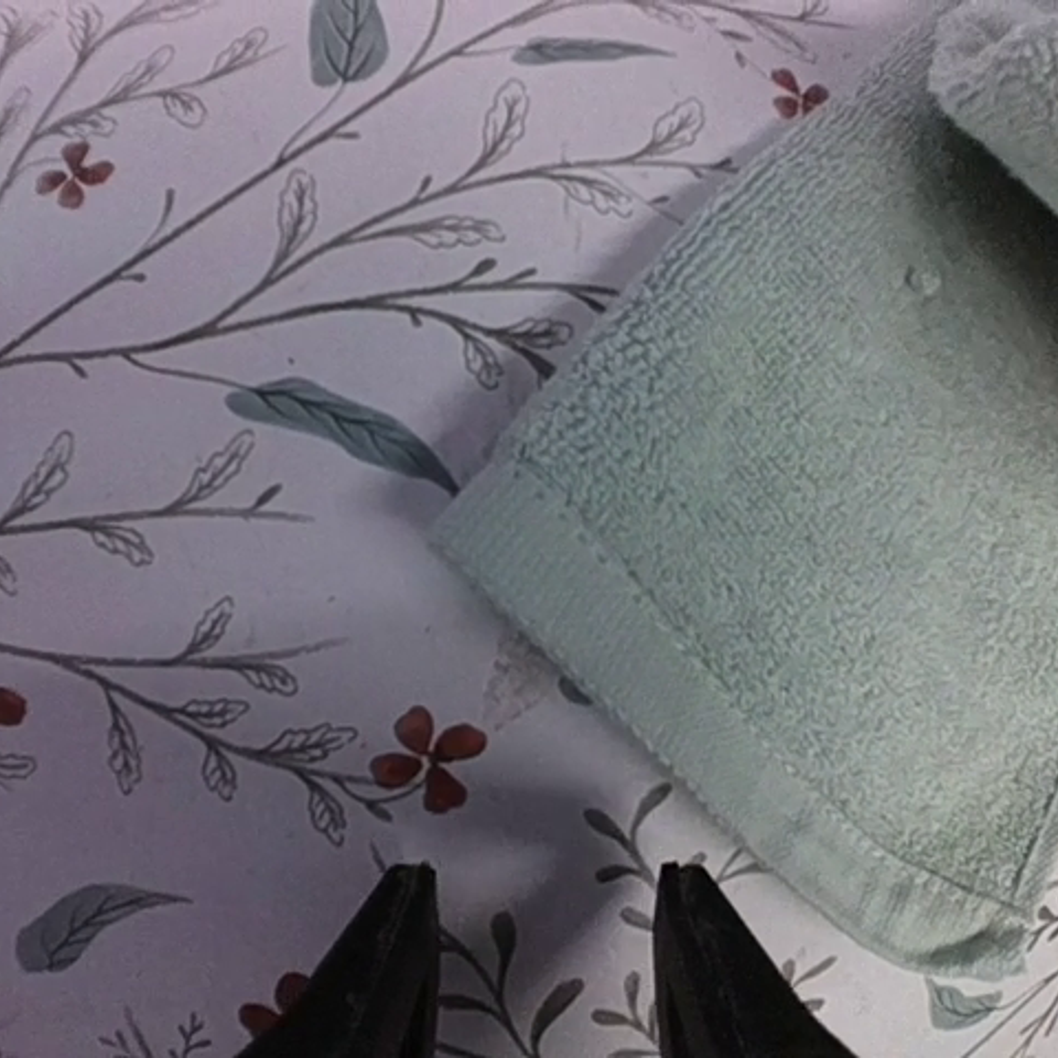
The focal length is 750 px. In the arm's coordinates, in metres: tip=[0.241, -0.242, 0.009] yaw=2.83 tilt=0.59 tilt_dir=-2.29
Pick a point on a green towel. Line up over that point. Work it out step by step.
Green towel: pixel (840, 512)
Where the gripper would land: (537, 883)
Error right in the picture: about 0.046 m
Error up in the picture: about 0.054 m
Picture right, in the arm's axes = (cos(yaw), sin(yaw)) = (cos(2.83), sin(2.83)) = (-0.952, 0.307)
Picture up, in the arm's axes = (-sin(yaw), cos(yaw)) = (-0.307, -0.952)
Move = error right * picture right + error up * picture up = 0.046 * (-0.952, 0.307) + 0.054 * (-0.307, -0.952) = (-0.060, -0.037) m
Goal = tip + move = (0.241, -0.242) + (-0.060, -0.037) = (0.181, -0.279) m
Length of the move = sqrt((-0.060)^2 + (-0.037)^2) = 0.070 m
Lined up before the move (within 0.02 m)? 0.070 >= 0.02, so no
